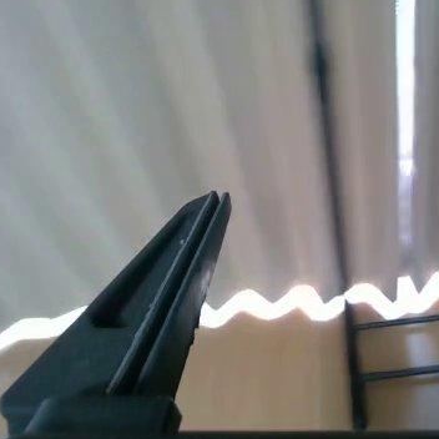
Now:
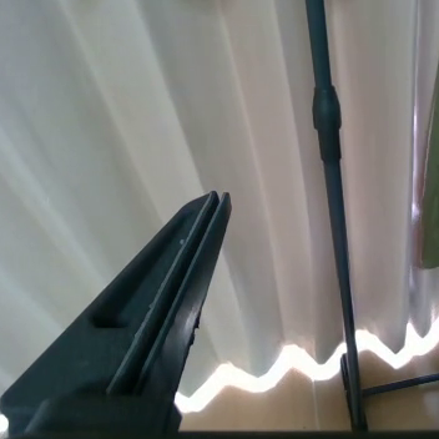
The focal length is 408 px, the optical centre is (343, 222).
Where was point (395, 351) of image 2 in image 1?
[393, 299]
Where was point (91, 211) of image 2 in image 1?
[140, 148]
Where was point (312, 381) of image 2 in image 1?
[314, 321]
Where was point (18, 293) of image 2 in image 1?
[79, 217]
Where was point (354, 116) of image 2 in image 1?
[351, 78]
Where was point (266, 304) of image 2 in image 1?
[277, 244]
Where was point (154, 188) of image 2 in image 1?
[188, 133]
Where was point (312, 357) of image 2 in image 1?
[318, 295]
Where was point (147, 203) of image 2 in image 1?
[183, 145]
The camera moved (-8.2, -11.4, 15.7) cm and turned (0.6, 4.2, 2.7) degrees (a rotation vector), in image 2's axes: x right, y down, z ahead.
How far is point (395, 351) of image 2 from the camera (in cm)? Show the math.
Match in image 1: (393, 299)
Lens distortion: small
Without the rotation = (393, 299) rotated by (-0.6, -4.2, -2.7) degrees = (367, 301)
Parallax in y = 301 - 351 = -50 px
Pixels from centre = 301 - 222 = 79 px
Depth = (focal length · move down - pixels from centre · move ahead) / parallax = (408 · (-11.4) - 79 · 15.7) / (-50) = (-4651.2 - 1240.3) / (-50) = -5891.5 / (-50) = 117.8 cm
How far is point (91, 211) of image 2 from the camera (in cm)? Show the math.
Match in image 1: (140, 148)
Lens distortion: small
Without the rotation = (140, 148) rotated by (-0.6, -4.2, -2.7) degrees = (98, 160)
Parallax in y = 160 - 211 = -51 px
Pixels from centre = 160 - 222 = -62 px
Depth = (focal length · move down - pixels from centre · move ahead) / parallax = (408 · (-11.4) - (-62) · 15.7) / (-51) = (-4651.2 - (-973.4)) / (-51) = -3677.8 / (-51) = 72.1 cm
